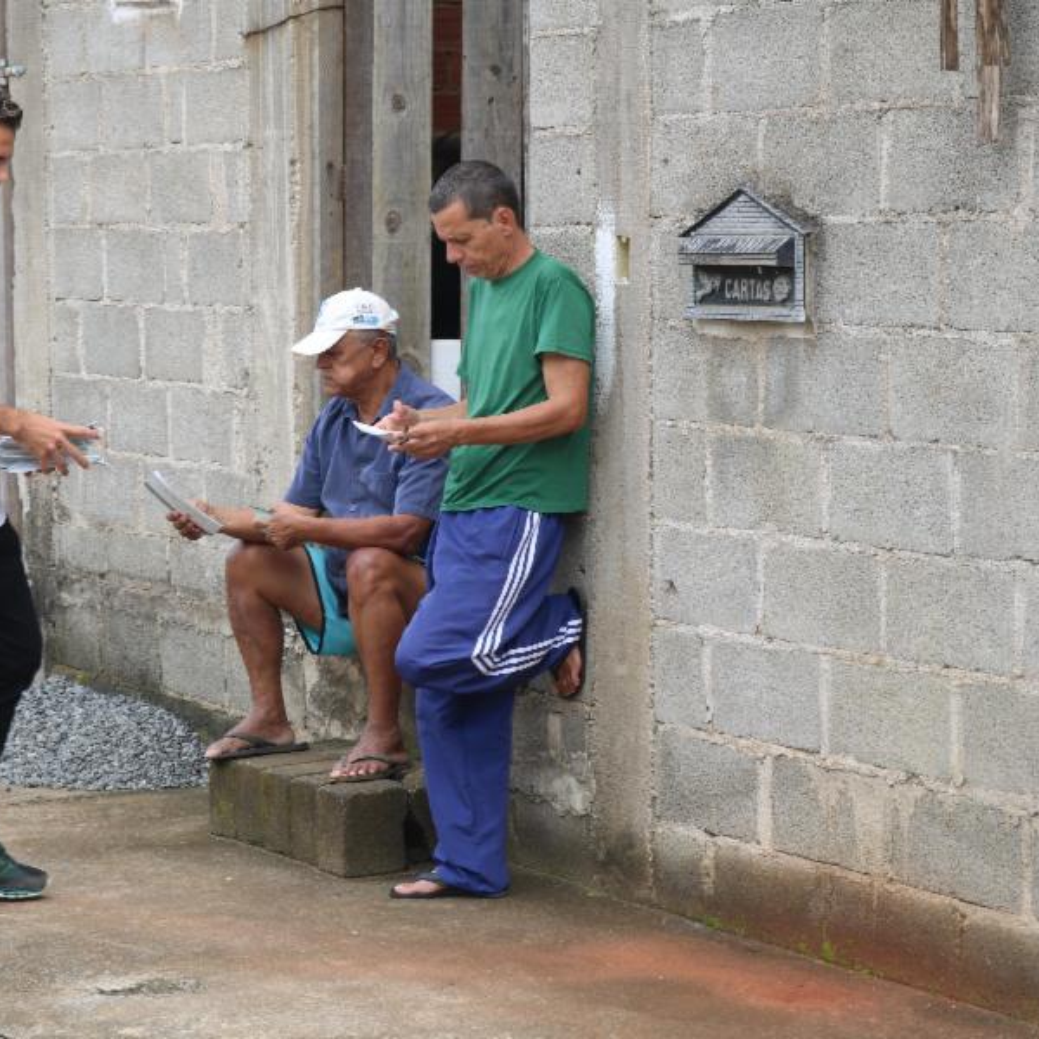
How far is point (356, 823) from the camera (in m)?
13.184
